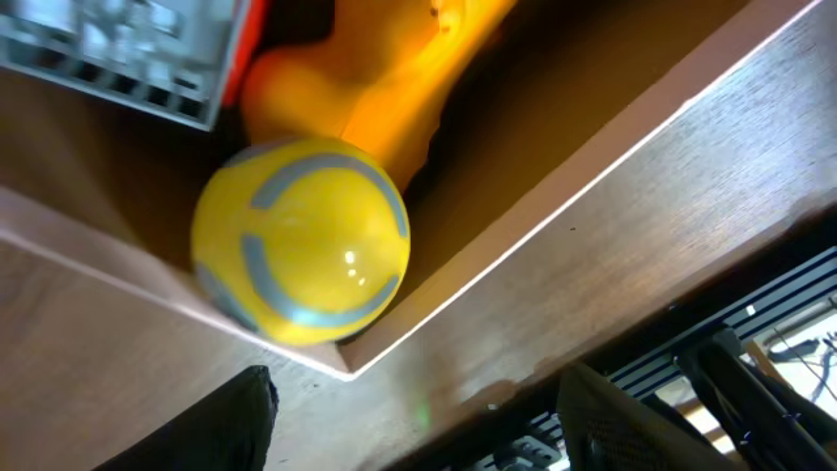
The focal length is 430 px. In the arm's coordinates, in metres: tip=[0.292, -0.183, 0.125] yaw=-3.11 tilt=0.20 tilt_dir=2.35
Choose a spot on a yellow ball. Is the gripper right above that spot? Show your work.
Yellow ball: pixel (301, 228)
Where the gripper would land: (402, 294)
Gap right in the picture ≈ -0.023 m
Gap up in the picture ≈ 0.028 m
Picture right, in the arm's axes = (cos(yaw), sin(yaw)) = (cos(-3.11), sin(-3.11)) = (-1.000, -0.032)
Picture up, in the arm's axes = (-sin(yaw), cos(yaw)) = (0.032, -1.000)
Move = gap right × picture right + gap up × picture up = -0.023 × (-1.000, -0.032) + 0.028 × (0.032, -1.000) = (0.024, -0.027) m
Target = tip + move = (0.292, -0.183) + (0.024, -0.027) = (0.316, -0.210) m
Length of the move = √(0.024² + (-0.027)²) = 0.036 m
Lined up (within 0.02 m)? 0.036 ≥ 0.02, so no
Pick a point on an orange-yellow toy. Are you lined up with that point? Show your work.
Orange-yellow toy: pixel (356, 89)
Where the gripper would land: (402, 294)
Gap right in the picture ≈ -0.010 m
Gap up in the picture ≈ 0.046 m
Picture right, in the arm's axes = (cos(yaw), sin(yaw)) = (cos(-3.11), sin(-3.11)) = (-1.000, -0.032)
Picture up, in the arm's axes = (-sin(yaw), cos(yaw)) = (0.032, -1.000)
Move = gap right × picture right + gap up × picture up = -0.010 × (-1.000, -0.032) + 0.046 × (0.032, -1.000) = (0.011, -0.046) m
Target = tip + move = (0.292, -0.183) + (0.011, -0.046) = (0.303, -0.229) m
Length of the move = √(0.011² + (-0.046)²) = 0.047 m
Lined up (within 0.02 m)? 0.047 ≥ 0.02, so no
